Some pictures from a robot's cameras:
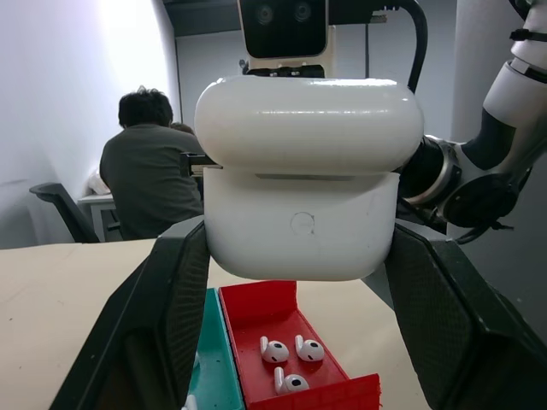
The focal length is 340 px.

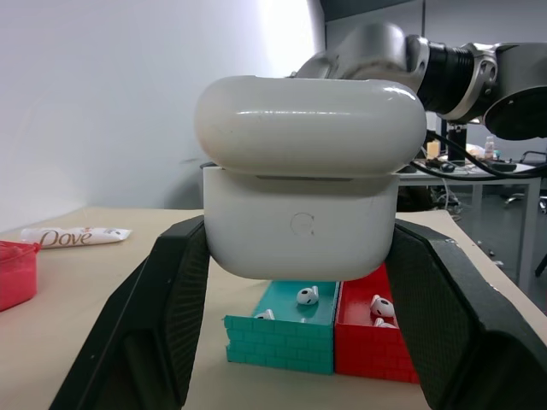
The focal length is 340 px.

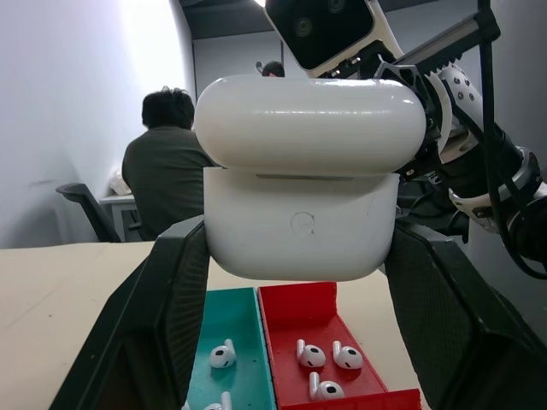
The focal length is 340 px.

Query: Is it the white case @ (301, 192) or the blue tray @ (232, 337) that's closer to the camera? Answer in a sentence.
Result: The nearer one is the white case.
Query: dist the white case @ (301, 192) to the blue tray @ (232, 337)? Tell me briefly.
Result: Straight line: 262 mm.
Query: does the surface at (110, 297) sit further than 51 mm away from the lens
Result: Yep.
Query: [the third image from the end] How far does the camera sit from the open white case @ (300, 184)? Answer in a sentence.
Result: I'd say 84 mm.
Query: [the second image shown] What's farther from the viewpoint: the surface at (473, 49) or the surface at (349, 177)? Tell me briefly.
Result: the surface at (473, 49)
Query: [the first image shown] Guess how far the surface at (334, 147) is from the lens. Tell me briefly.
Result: Approximately 70 mm.
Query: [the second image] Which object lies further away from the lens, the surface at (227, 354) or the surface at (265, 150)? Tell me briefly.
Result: The surface at (227, 354), by depth.
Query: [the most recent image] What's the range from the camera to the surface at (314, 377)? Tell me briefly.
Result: About 254 mm.
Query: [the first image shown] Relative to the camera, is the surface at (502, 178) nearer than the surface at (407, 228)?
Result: Nope.
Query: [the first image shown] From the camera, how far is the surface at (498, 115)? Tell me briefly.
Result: Close to 294 mm.
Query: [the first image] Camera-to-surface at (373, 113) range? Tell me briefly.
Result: About 69 mm from the camera.
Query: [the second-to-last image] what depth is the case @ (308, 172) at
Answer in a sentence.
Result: I'd say 77 mm.
